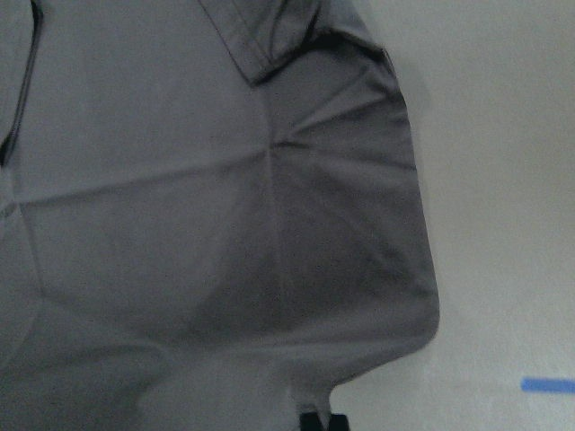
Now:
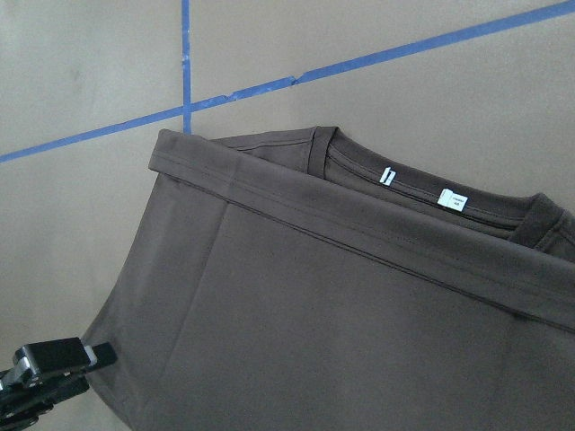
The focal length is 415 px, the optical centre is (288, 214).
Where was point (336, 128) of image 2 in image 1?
out of view
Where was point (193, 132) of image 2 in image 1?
out of view
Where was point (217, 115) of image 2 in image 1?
out of view
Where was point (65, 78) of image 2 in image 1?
out of view
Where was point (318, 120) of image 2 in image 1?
out of view
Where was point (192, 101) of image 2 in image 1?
out of view
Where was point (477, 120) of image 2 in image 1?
out of view
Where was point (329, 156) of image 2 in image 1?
out of view
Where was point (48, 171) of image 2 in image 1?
out of view
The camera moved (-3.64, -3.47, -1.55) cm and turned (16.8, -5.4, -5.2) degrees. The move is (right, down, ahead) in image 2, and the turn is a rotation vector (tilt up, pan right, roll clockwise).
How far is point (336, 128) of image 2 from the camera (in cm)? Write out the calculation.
Match in image 1: out of view, so can't triangulate
Depth ≈ 37.0 cm
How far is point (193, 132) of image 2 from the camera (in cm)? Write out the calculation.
Match in image 1: out of view, so can't triangulate
Depth ≈ 44.1 cm
